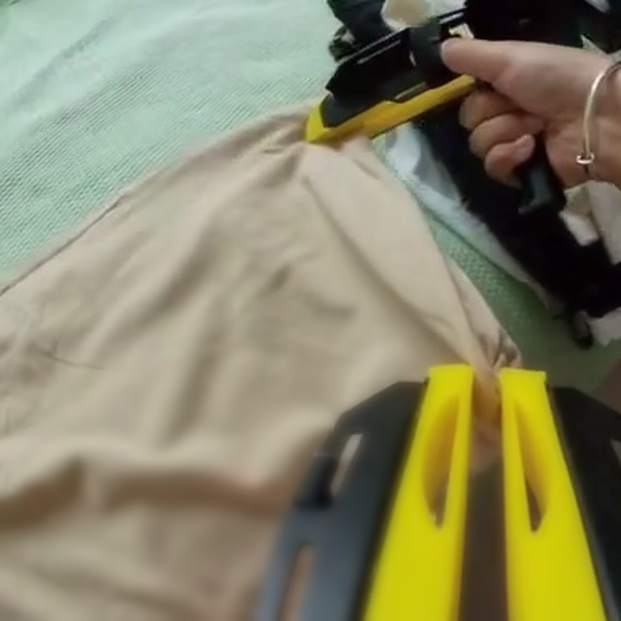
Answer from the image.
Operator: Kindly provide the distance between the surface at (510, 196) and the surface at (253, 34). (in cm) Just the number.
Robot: 53.4
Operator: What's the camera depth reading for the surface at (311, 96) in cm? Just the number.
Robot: 52.3
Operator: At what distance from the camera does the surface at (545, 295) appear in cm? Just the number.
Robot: 35.1
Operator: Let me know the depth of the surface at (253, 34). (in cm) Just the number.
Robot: 65.3
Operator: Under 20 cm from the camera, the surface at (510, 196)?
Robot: nope
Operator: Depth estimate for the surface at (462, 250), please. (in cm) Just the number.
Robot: 37.6
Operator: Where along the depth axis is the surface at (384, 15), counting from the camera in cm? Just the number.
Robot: 36.6
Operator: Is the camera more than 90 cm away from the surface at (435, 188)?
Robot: nope
